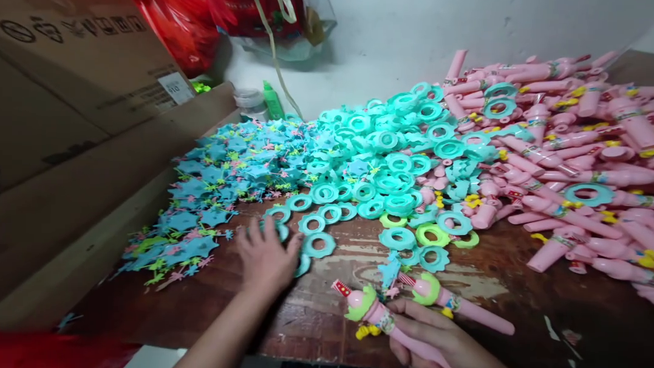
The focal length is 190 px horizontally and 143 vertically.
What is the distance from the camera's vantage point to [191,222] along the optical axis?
41.9 cm

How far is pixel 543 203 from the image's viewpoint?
1.089ft

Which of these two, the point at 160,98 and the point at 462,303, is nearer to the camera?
the point at 462,303

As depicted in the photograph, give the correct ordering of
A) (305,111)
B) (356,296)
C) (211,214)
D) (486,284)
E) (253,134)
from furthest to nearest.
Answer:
(305,111) → (253,134) → (211,214) → (486,284) → (356,296)

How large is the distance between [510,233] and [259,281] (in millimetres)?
480

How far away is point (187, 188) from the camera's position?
41.8cm

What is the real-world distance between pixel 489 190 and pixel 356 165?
0.29m

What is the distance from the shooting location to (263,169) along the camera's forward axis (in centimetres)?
38.4

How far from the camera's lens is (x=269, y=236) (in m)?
0.36

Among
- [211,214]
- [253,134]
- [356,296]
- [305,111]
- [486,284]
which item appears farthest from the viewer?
[305,111]

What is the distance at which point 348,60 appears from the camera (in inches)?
20.61

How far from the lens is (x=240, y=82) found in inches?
24.88

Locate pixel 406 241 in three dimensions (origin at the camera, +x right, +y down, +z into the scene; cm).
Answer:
(14.4, 13.6, 34.0)

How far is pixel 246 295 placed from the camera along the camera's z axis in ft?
0.95

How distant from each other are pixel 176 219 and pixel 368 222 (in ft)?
1.29

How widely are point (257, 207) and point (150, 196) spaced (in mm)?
211

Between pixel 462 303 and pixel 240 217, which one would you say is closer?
pixel 462 303

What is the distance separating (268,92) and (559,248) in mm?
884

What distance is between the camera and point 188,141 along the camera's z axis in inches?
25.47

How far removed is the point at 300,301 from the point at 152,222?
39.0 centimetres

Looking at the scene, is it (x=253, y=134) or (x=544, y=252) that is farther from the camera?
(x=253, y=134)

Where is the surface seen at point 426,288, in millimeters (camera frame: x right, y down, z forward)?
(149, 206, 285)

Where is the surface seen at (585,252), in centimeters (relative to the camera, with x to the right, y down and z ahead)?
(44.8, 15.9, 30.7)
